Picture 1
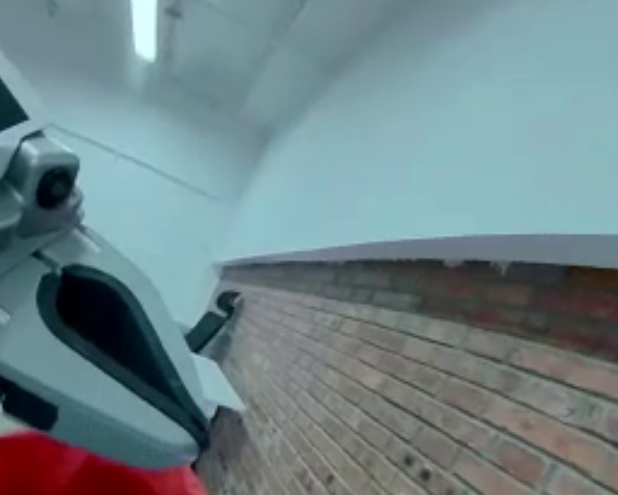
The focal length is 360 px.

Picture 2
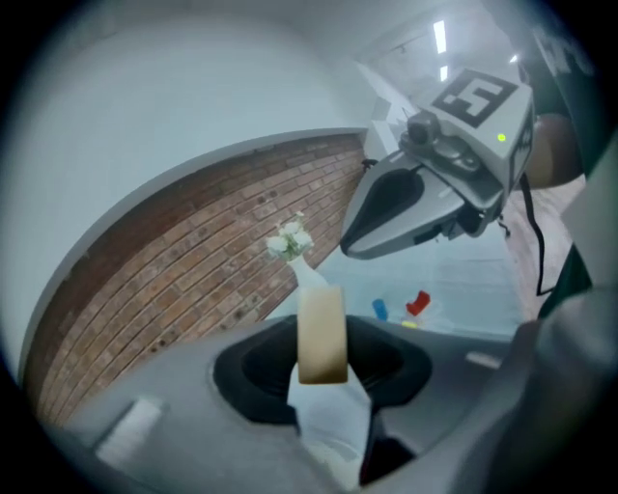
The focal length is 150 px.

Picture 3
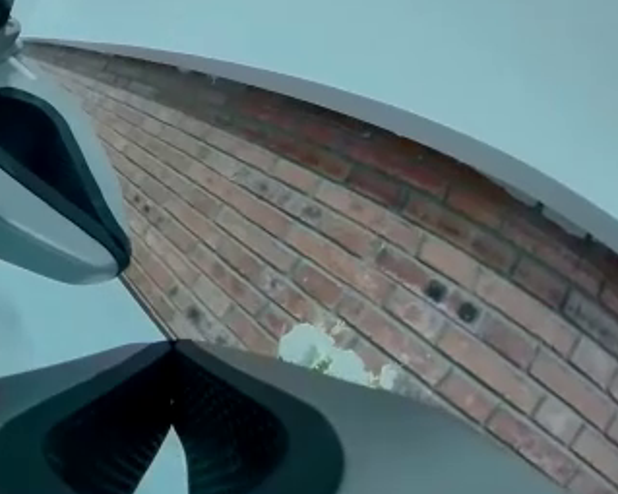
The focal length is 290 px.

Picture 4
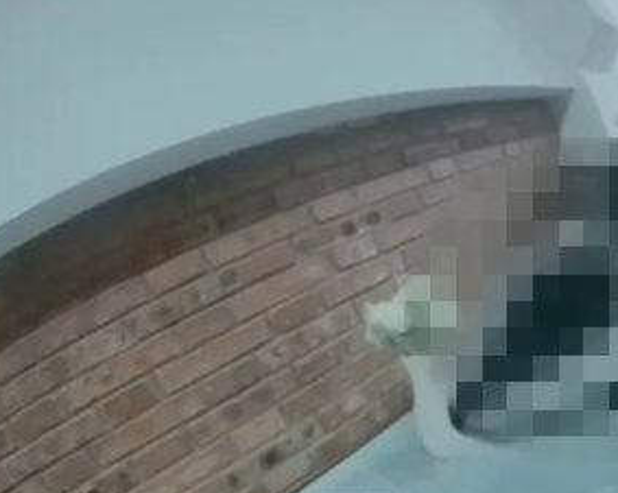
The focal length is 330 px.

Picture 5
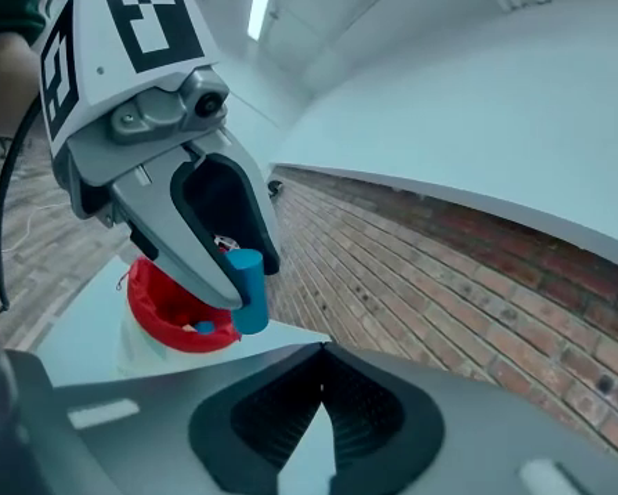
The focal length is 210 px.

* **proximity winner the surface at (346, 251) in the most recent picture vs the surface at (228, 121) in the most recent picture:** the surface at (346, 251) in the most recent picture
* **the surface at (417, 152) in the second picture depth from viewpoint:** 4.0 in
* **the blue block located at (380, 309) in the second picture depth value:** 12.8 in
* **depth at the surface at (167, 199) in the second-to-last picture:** 25.7 in
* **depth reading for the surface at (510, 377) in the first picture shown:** 24.3 in
